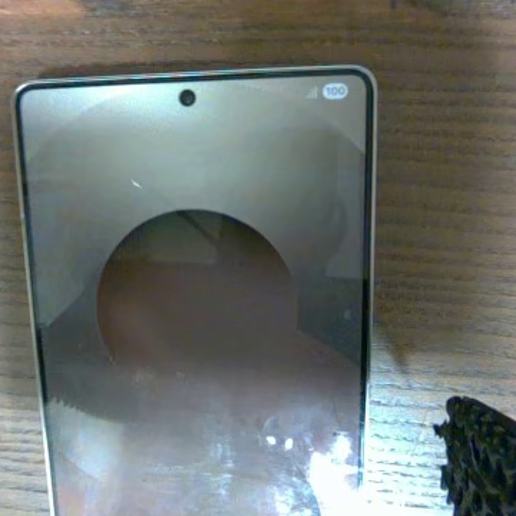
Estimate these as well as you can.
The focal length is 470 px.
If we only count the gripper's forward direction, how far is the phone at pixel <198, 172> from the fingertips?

In the gripper's forward direction, the gap from the tips to the phone at pixel <198, 172> measures 2.7 cm.

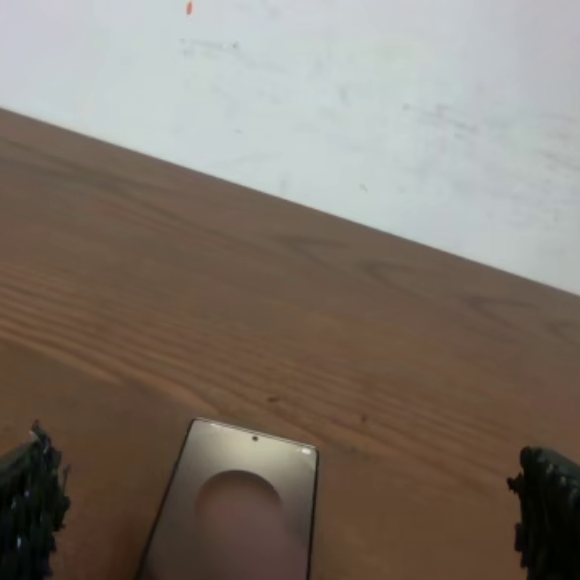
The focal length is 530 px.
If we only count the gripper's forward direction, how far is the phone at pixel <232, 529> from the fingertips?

In the gripper's forward direction, the gap from the tips to the phone at pixel <232, 529> measures 10.5 cm.

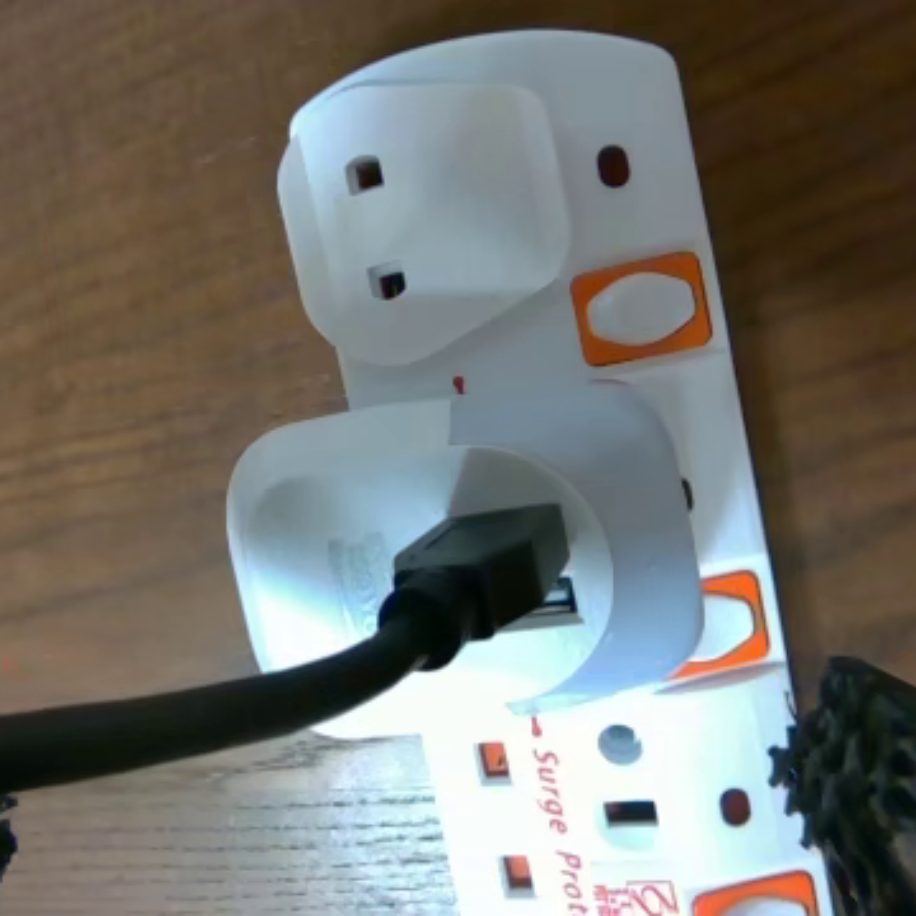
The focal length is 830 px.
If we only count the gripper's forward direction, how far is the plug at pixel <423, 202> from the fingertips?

In the gripper's forward direction, the gap from the tips to the plug at pixel <423, 202> measures 7.1 cm.

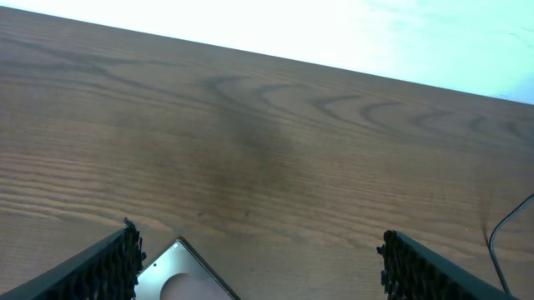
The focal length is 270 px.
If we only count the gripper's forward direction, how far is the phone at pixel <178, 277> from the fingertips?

In the gripper's forward direction, the gap from the tips to the phone at pixel <178, 277> measures 14.8 cm.

